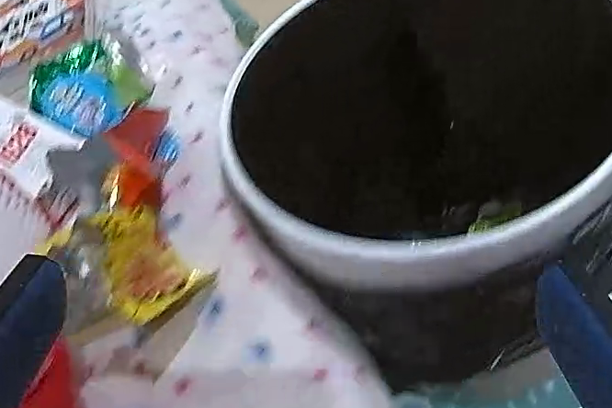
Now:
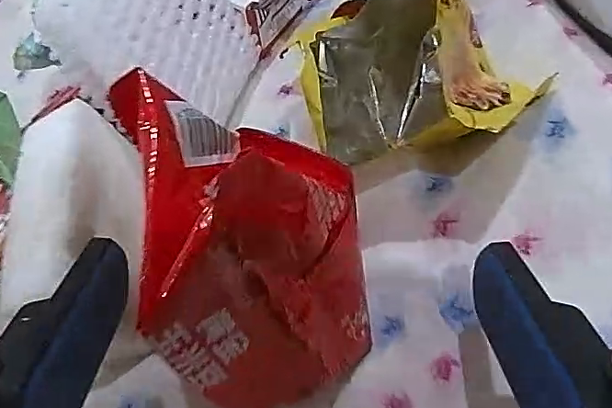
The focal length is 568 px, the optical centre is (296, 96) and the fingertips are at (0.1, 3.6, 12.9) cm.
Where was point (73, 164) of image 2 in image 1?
out of view
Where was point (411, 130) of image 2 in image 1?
[114, 308]
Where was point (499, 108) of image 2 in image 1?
[166, 297]
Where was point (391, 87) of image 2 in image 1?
[104, 278]
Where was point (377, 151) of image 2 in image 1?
[98, 318]
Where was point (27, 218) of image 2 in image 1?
out of view
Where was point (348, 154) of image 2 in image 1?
[80, 319]
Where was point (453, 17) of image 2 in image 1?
[131, 242]
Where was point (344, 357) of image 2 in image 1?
out of view
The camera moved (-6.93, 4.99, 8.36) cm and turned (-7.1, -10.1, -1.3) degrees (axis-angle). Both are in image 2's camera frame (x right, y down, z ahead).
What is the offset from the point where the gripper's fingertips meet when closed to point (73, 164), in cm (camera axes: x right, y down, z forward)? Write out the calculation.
Same point in image 1: out of view, so can't triangulate
Estimated depth ≈ 16.3 cm
Right of the camera ≈ -6.8 cm
Down from the camera ≈ 2.1 cm
Offset = (right, down, depth) - fingertips = (-6.8, 2.1, 16.3) - (0.1, 3.6, 12.9) = (-6.9, -1.5, 3.4) cm
Would the fingertips close on that exact spot? no
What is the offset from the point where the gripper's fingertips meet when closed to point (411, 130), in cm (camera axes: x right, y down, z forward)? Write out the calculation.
Same point in image 1: (114, 308)
Lens distortion: too large to triangulate
Estimated depth ≈ 13.7 cm
Right of the camera = (x - centre x) × depth / focal length = (411 - 296) × 13.7 / 568 = 2.8 cm
Down from the camera = (y - centre y) × depth / focal length = (130 - 96) × 13.7 / 568 = 0.8 cm
Offset = (right, down, depth) - fingertips = (2.8, 0.8, 13.7) - (0.1, 3.6, 12.9) = (2.7, -2.8, 0.8) cm
Would the fingertips close on that exact spot? no
